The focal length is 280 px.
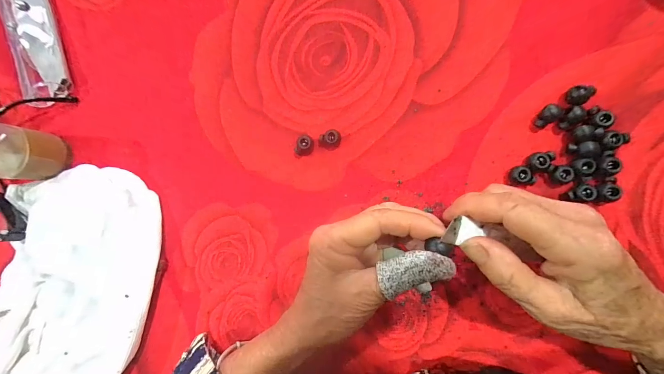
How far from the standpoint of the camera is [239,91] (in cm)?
27.0

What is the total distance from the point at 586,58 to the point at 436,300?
0.753 ft

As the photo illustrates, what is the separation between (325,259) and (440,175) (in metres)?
0.130

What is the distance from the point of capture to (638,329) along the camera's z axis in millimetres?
141

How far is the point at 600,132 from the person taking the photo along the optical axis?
0.208 m

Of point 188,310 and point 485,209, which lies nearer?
point 485,209

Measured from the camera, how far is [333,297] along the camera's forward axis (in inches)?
7.11

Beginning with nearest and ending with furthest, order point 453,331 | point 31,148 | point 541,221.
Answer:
point 541,221 → point 453,331 → point 31,148

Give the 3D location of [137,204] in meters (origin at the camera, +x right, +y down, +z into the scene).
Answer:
(-0.190, 0.017, 0.272)

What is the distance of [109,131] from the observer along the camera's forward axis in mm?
291

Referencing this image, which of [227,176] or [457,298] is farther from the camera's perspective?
[227,176]

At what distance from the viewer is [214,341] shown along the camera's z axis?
269mm

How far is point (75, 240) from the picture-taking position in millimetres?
253

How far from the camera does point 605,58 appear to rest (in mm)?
219

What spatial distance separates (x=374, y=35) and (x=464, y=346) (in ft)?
0.914

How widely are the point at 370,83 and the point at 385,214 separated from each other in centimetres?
13.6

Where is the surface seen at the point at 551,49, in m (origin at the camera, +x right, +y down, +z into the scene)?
(0.179, -0.112, 0.227)

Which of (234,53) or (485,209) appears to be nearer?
(485,209)

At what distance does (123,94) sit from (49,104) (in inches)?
3.17

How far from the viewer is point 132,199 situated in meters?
0.271

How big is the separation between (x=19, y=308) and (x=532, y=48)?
0.524m

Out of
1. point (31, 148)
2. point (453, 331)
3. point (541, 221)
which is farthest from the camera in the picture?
point (31, 148)

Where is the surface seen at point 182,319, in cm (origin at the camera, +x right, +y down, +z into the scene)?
(-14.7, 13.1, 27.5)
